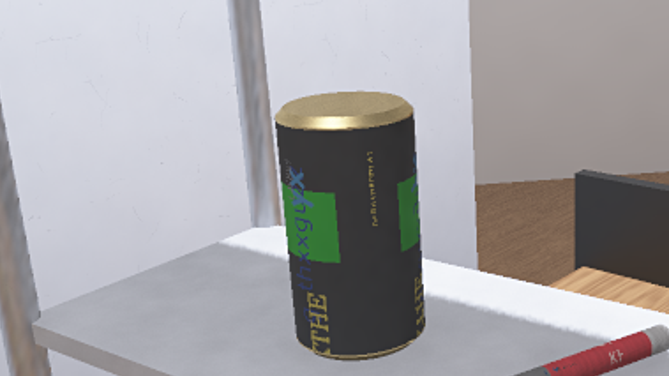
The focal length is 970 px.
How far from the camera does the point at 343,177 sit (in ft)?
1.47

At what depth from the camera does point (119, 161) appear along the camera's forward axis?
0.91m

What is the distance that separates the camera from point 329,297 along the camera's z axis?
46.9cm

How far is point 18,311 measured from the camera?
0.56 meters

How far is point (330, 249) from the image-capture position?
461mm

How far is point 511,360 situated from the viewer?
46.3cm

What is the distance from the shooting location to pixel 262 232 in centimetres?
67.6
